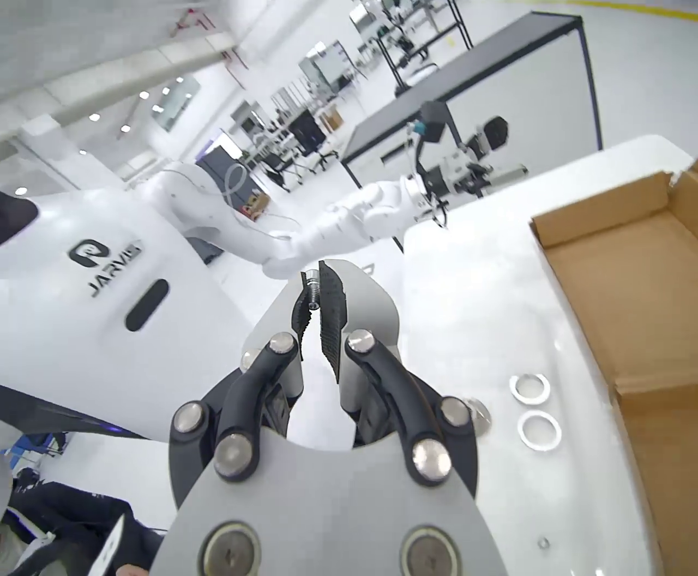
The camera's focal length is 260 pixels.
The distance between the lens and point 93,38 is 402 cm.
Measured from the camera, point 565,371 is 34 cm away.
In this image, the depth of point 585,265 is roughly 41 cm.
